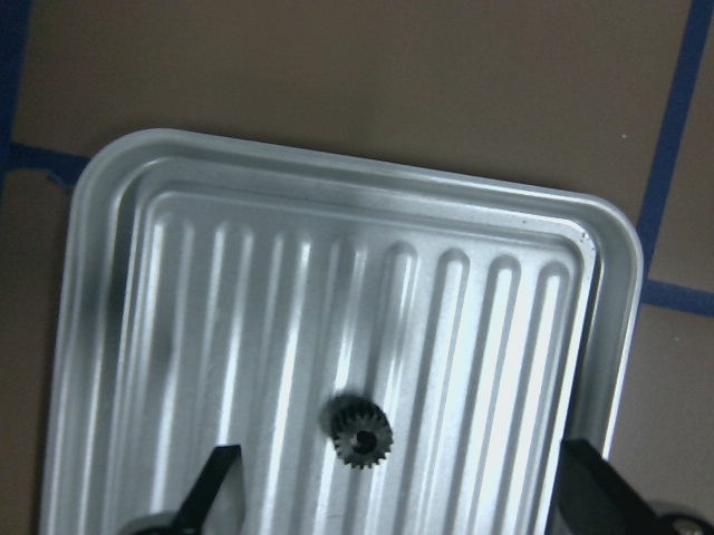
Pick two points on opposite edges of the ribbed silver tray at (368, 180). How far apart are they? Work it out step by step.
Actual span ~ 20.4 cm
Edges: (58, 328), (620, 381)
Span in pixels = sqrt((620 - 58)**2 + (381 - 328)**2) = 564 px
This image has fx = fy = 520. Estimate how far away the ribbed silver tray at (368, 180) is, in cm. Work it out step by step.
Distance = focal length * actual span / span in pixels = 520 * 20.4 / 564 = 18.8 cm
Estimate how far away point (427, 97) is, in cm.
18.8
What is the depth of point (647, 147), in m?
0.202
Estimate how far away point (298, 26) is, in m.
0.179
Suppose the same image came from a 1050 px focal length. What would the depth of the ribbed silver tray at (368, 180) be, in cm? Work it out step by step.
Distance = focal length * actual span / span in pixels = 1050 * 20.4 / 564 = 38.0 cm
